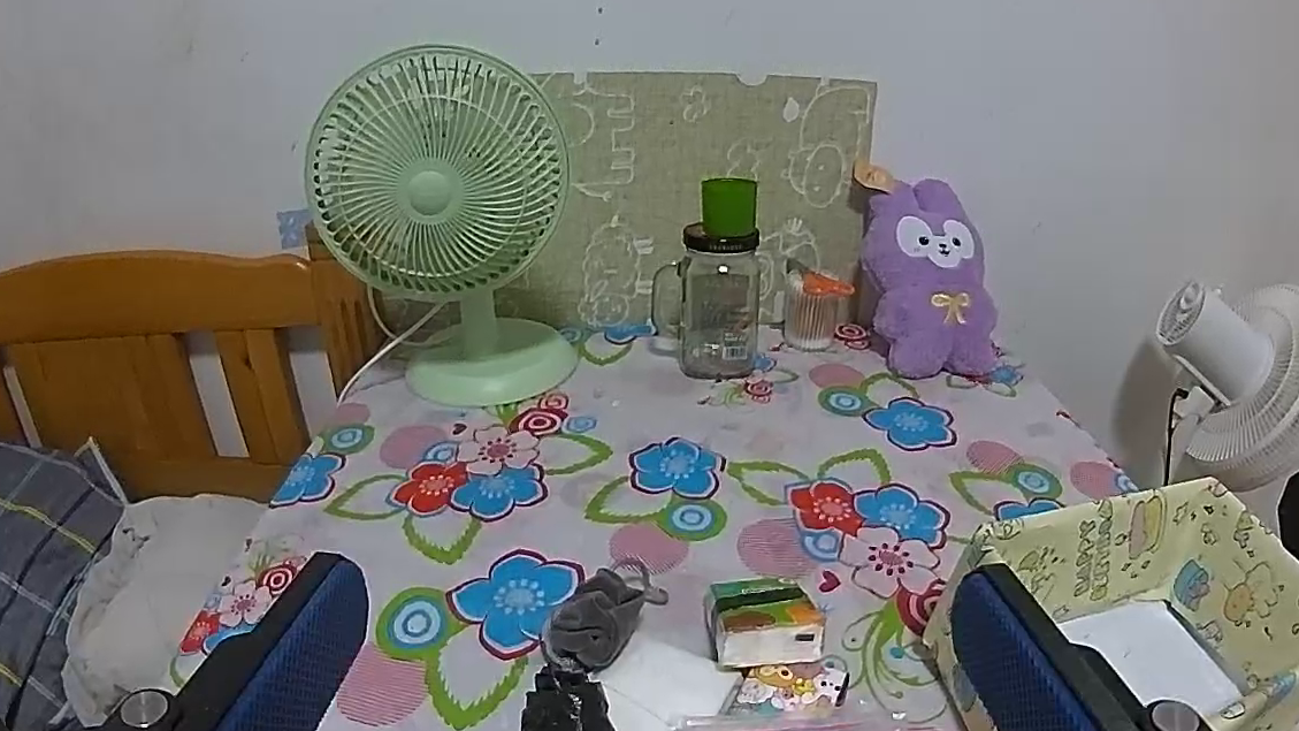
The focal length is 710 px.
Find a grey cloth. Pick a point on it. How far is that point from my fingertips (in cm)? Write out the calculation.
Where the fingertips would meet: at (656, 542), depth ≈ 13.1 cm
Grey cloth: at (594, 619), depth ≈ 33.8 cm
Ahead = object depth − fingertip depth = 33.8 − 13.1 = 20.7 cm
Right of the fingertips ≈ -3.1 cm
Down from the fingertips ≈ 9.7 cm
Distance = √(ahead² + right² + down²) = √(20.7² + (-3.1)² + 9.7²) = 23.1 cm
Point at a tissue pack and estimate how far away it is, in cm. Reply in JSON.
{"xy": [758, 619], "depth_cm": 34.1}
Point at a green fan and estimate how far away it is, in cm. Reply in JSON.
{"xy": [450, 220], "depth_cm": 52.3}
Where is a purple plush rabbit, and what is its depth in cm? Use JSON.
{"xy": [930, 276], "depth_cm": 67.4}
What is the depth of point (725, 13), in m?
0.67
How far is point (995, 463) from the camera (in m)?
0.54
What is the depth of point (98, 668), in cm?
41.7
